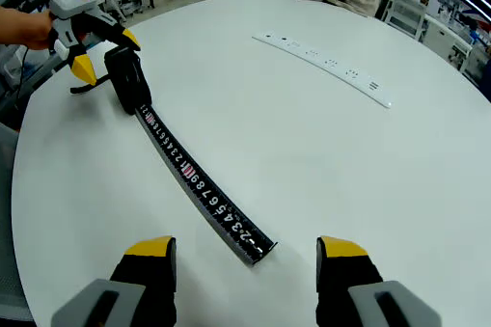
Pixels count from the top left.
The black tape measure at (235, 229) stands 0.7 in high.
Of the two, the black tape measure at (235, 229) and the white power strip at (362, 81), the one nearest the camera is the black tape measure.
